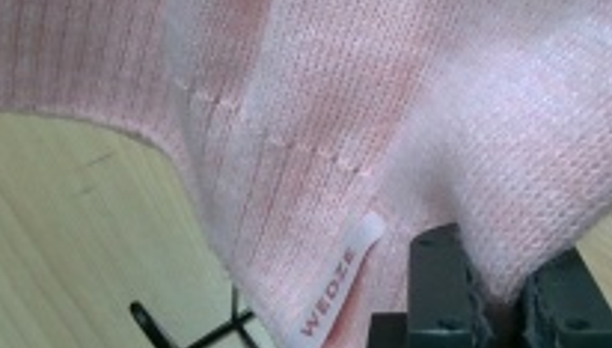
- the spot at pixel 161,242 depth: 40.3 centimetres
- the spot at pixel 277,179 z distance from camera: 15.4 centimetres
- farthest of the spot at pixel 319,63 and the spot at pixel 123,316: the spot at pixel 123,316
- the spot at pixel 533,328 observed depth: 8.0 centimetres
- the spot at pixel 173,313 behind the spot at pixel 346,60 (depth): 23.5 centimetres
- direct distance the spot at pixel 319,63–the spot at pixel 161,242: 28.6 centimetres
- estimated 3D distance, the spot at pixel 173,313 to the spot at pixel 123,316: 2.7 centimetres
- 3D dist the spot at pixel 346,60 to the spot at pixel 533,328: 7.2 centimetres
